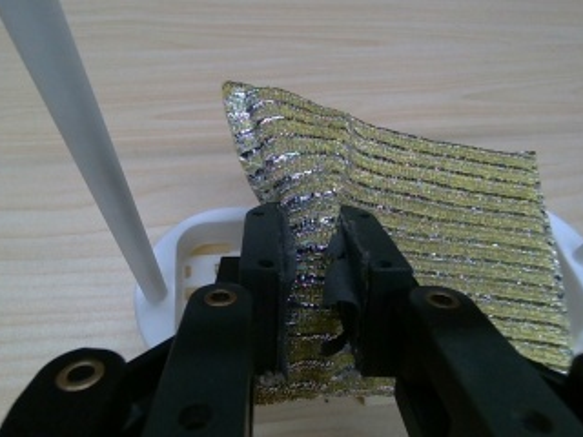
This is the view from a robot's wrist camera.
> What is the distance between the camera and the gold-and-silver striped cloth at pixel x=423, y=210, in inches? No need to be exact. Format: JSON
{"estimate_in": 5}
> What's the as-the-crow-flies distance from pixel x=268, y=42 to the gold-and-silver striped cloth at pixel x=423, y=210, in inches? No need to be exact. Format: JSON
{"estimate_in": 7}
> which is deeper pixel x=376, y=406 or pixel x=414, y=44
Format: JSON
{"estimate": "pixel x=414, y=44"}
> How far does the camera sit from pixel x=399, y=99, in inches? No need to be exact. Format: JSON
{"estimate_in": 9}
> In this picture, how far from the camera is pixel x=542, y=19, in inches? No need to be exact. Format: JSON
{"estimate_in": 12}
